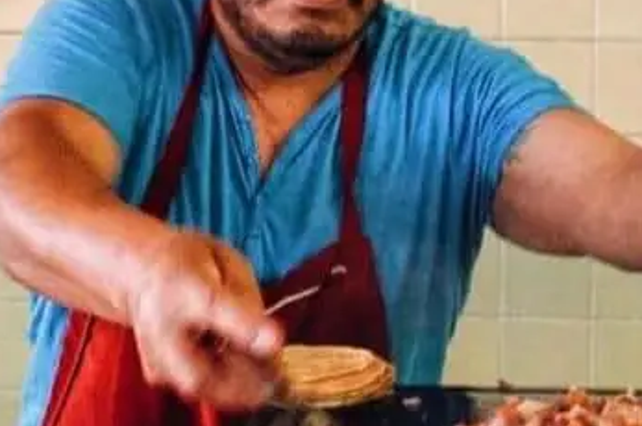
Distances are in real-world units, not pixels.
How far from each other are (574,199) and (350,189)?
243 mm

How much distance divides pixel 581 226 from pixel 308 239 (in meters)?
0.30

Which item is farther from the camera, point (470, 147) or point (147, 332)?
point (470, 147)

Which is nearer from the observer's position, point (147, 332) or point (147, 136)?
point (147, 332)

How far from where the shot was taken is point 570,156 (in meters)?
1.74

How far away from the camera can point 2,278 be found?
8.72 ft

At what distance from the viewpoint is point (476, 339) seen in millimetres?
2563

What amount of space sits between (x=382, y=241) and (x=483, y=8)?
822 mm

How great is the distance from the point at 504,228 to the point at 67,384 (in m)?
0.55

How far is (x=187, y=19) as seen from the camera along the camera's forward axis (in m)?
1.79

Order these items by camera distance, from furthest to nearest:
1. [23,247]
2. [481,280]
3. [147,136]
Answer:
[481,280], [147,136], [23,247]

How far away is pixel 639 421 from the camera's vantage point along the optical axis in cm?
148

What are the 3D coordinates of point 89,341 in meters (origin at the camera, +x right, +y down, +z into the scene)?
(-0.22, 0.12, 1.56)

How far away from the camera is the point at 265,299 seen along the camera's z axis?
1697mm

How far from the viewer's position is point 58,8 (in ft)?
5.67

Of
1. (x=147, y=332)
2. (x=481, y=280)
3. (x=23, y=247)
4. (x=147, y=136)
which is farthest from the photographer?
(x=481, y=280)

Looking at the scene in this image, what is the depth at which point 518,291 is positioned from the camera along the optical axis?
8.35ft

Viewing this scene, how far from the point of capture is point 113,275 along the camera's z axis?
120cm

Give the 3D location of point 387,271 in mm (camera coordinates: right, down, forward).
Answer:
(73, 64, 1783)

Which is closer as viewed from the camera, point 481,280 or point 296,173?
point 296,173

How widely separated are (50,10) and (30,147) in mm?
322

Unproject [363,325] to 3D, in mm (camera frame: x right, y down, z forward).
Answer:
(45, 118, 1718)

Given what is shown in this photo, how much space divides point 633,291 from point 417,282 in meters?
0.81
